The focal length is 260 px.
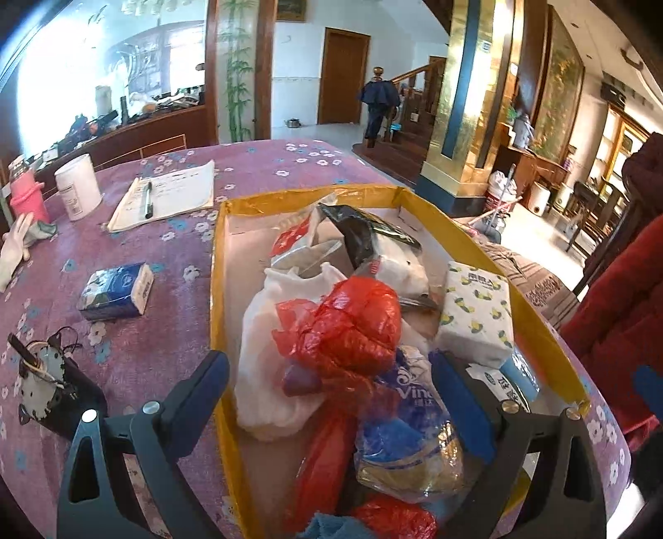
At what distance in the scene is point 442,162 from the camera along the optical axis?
1.794m

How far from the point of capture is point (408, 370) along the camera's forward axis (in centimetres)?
12.3

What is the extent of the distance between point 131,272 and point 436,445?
0.862 ft

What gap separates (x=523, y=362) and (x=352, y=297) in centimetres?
14.7

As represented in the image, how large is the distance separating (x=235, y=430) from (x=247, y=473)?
27 millimetres

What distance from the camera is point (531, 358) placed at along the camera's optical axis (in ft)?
0.523

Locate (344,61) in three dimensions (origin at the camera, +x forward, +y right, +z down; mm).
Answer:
(3396, 254, -4022)

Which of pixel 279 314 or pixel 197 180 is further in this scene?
pixel 197 180

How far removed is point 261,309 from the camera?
0.140m

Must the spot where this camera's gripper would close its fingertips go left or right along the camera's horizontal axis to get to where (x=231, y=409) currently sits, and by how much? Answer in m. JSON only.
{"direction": "left", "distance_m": 0.053}

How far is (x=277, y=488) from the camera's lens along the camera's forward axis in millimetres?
102

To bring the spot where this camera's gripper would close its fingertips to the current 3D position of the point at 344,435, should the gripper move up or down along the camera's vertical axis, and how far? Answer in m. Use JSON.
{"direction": "down", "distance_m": 0.043}

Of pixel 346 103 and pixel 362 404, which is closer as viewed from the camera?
pixel 362 404

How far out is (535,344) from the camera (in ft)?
0.513

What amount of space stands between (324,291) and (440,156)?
214.2cm

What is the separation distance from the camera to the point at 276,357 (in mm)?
117

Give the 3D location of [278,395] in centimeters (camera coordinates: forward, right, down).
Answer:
(11.0, -2.4, 5.4)

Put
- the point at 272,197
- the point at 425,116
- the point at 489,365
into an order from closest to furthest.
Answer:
the point at 489,365, the point at 272,197, the point at 425,116

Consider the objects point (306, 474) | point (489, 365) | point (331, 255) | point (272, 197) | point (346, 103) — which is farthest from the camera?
point (346, 103)

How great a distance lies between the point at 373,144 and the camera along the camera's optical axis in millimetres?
2892

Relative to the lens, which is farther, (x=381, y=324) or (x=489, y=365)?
(x=489, y=365)

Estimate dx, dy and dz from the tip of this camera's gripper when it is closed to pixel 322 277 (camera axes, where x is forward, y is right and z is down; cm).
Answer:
(2.2, -0.5, -3.6)

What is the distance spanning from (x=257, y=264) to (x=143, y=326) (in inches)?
4.76

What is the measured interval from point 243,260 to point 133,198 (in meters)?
0.297

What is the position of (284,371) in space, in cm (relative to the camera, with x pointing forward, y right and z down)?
(11.0, -2.1, 4.2)

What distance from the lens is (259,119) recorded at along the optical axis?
3.395ft

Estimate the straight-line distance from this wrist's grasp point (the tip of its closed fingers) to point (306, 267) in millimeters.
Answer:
63
